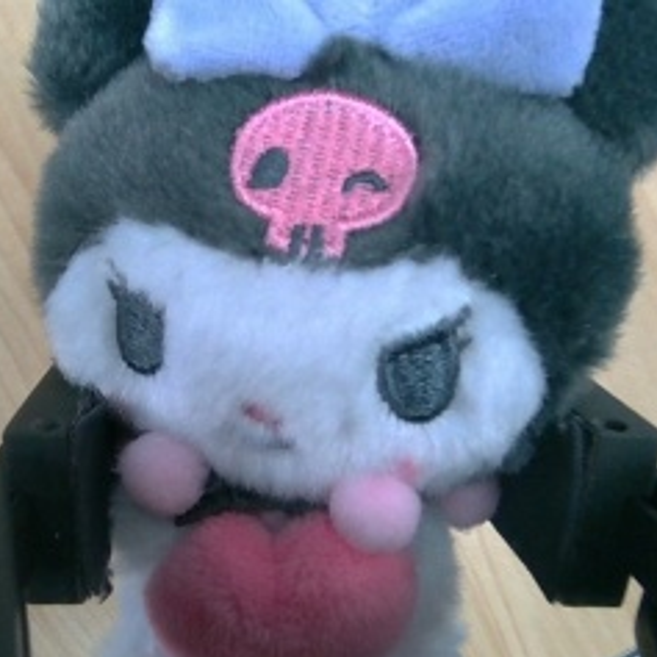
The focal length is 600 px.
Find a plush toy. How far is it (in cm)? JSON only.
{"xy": [339, 245], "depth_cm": 6.5}
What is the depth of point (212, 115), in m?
0.065
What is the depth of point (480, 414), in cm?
7.0
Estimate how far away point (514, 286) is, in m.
0.066
